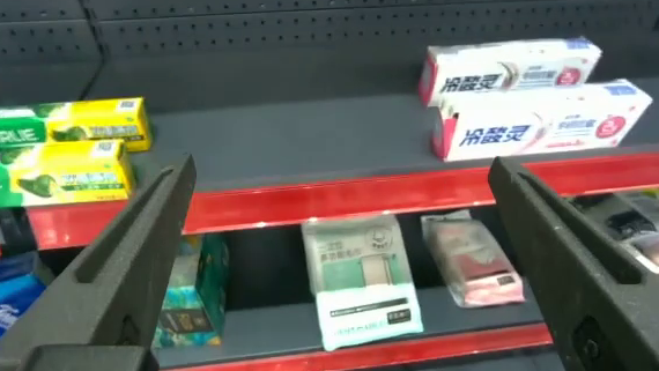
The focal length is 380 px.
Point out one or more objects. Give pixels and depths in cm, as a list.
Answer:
- white pouch (360, 283): 64.2 cm
- white boxes (537, 118): 35.4 cm

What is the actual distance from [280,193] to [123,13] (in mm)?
361

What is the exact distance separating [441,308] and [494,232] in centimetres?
23.6

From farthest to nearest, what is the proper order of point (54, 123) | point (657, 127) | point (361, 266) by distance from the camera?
point (361, 266) > point (657, 127) > point (54, 123)

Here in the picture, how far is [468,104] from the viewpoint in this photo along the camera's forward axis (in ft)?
1.136

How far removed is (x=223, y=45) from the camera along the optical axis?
53.9 cm

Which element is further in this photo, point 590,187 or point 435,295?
point 435,295

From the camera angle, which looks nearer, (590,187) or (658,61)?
(590,187)

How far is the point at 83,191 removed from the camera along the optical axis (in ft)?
1.050

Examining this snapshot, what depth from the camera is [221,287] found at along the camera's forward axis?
0.639m

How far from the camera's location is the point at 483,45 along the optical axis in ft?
1.410

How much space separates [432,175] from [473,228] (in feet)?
1.548

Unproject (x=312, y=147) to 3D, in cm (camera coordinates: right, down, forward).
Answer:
(-1.8, -3.9, 39.2)

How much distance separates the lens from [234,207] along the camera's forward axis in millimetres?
351

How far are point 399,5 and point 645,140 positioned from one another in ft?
1.133

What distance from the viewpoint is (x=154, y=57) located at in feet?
1.713

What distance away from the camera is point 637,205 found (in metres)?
0.798

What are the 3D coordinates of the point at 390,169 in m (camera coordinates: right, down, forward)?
(0.058, -0.015, 0.371)
